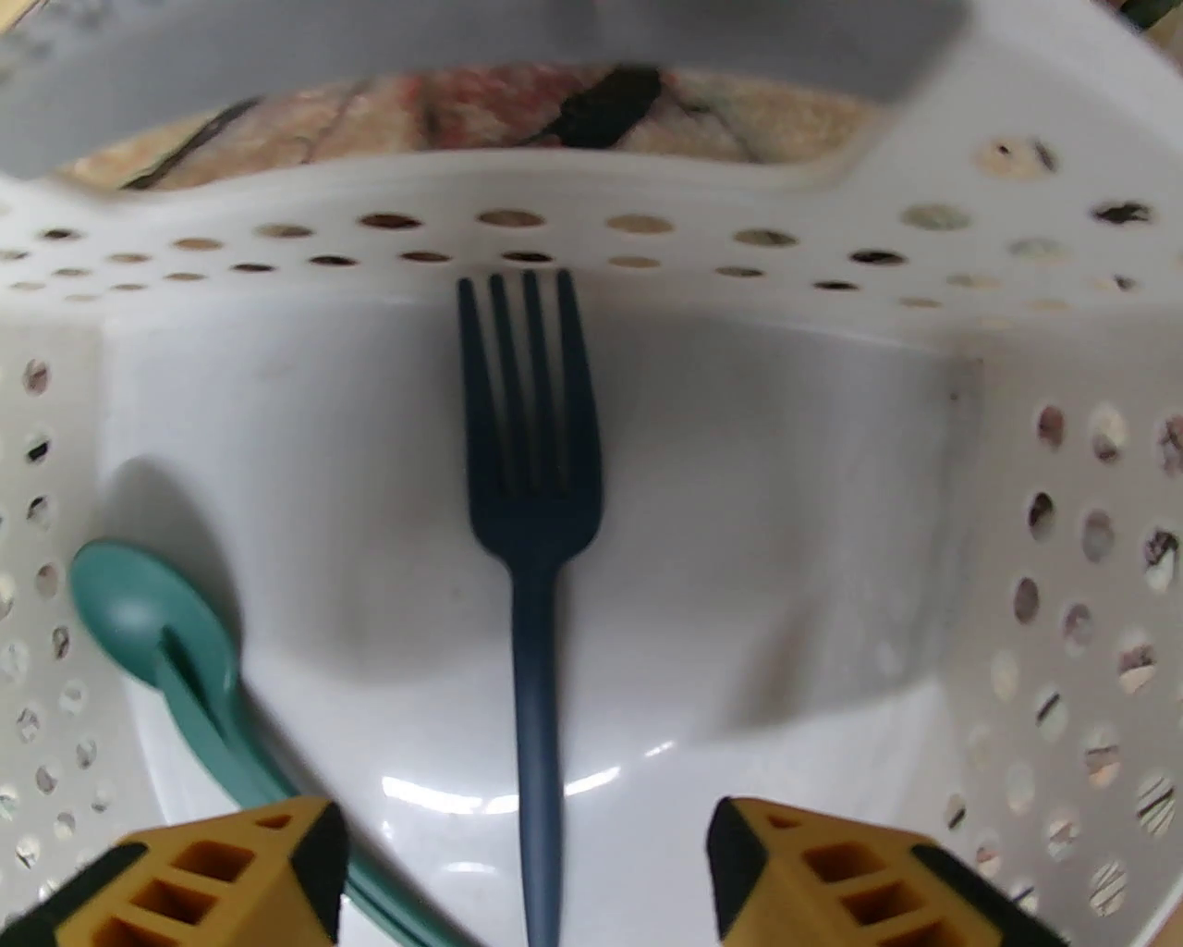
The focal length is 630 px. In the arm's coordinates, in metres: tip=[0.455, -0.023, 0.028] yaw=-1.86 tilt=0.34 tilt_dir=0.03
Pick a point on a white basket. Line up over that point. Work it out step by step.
White basket: at (790, 599)
Spot straight below the gripper: (558, 726)
Offset right in the image ≈ 0.042 m
Offset up in the image ≈ 0.024 m
Image right, in the arm's axes = (cos(yaw), sin(yaw)) = (cos(-1.86), sin(-1.86)) = (-0.285, -0.958)
Image up, in the arm's axes = (-sin(yaw), cos(yaw)) = (0.958, -0.285)
Move = offset right · image right + offset up · image up = 0.042 · (-0.285, -0.958) + 0.024 · (0.958, -0.285) = (0.011, -0.047) m
New position = tip + move = (0.455, -0.023) + (0.011, -0.047) = (0.466, -0.070) m
Distance to move = √(0.011² + (-0.047)²) = 0.048 m
Lined up already (within 0.02 m)? 0.048 ≥ 0.02, so no
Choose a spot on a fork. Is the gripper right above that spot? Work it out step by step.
Fork: at (536, 485)
Spot straight below the gripper: (558, 726)
Offset right in the image ≈ -0.003 m
Offset up in the image ≈ 0.045 m
Image right, in the arm's axes = (cos(yaw), sin(yaw)) = (cos(-1.86), sin(-1.86)) = (-0.285, -0.958)
Image up, in the arm's axes = (-sin(yaw), cos(yaw)) = (0.958, -0.285)
Move = offset right · image right + offset up · image up = -0.003 · (-0.285, -0.958) + 0.045 · (0.958, -0.285) = (0.044, -0.010) m
New position = tip + move = (0.455, -0.023) + (0.044, -0.010) = (0.499, -0.033) m
Distance to move = √(0.044² + (-0.010)²) = 0.045 m
Lined up (within 0.02 m)? 0.045 ≥ 0.02, so no
